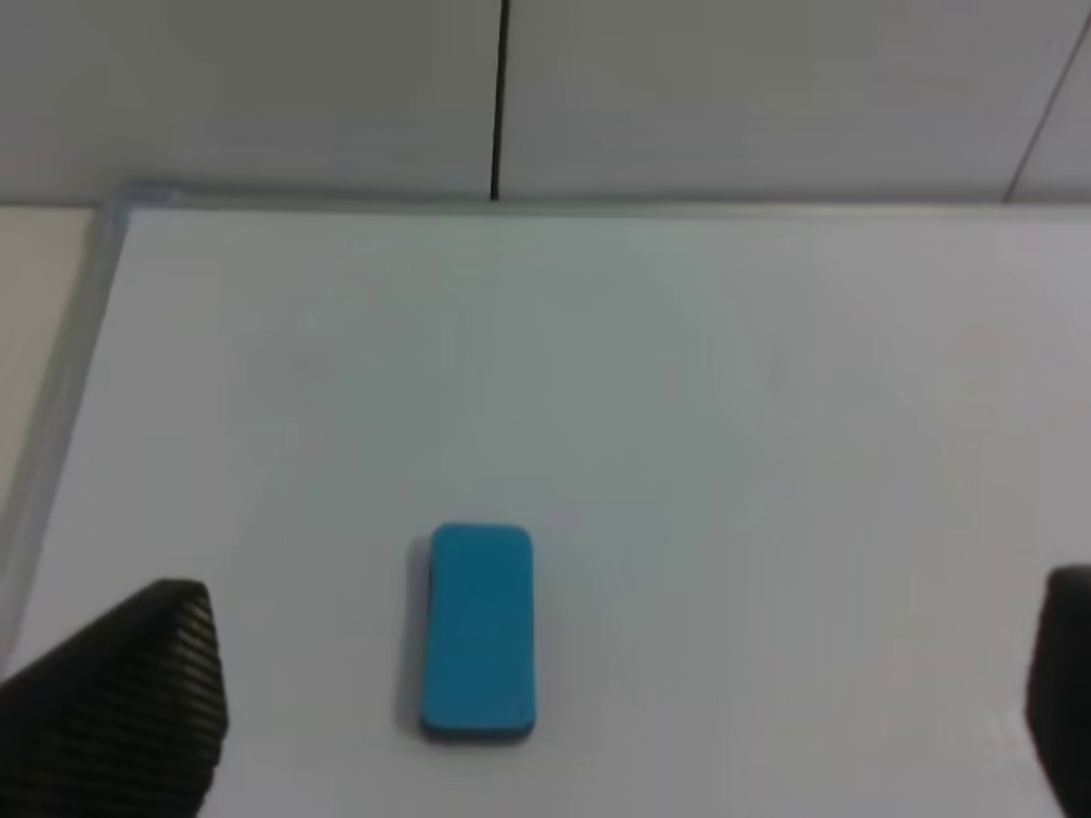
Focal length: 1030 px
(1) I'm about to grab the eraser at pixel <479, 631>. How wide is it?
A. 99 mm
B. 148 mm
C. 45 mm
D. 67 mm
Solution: C. 45 mm
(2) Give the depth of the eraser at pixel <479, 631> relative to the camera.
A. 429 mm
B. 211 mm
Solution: A. 429 mm
